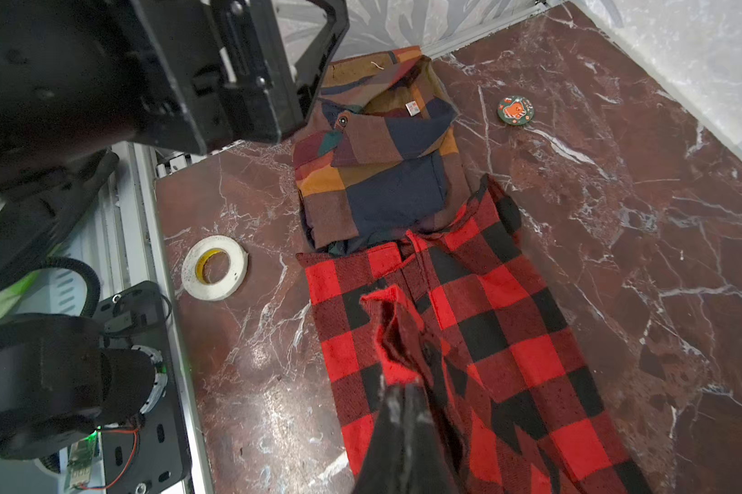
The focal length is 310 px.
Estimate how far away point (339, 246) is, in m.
0.337
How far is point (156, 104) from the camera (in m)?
0.111
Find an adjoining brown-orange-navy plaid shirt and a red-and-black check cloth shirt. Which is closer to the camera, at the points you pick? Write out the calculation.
Adjoining brown-orange-navy plaid shirt: at (381, 180), depth ≈ 36.5 cm
Red-and-black check cloth shirt: at (447, 294), depth ≈ 31.5 cm
Compare the depths: 31.5 < 36.5
Closer: red-and-black check cloth shirt
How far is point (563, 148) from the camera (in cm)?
41.4
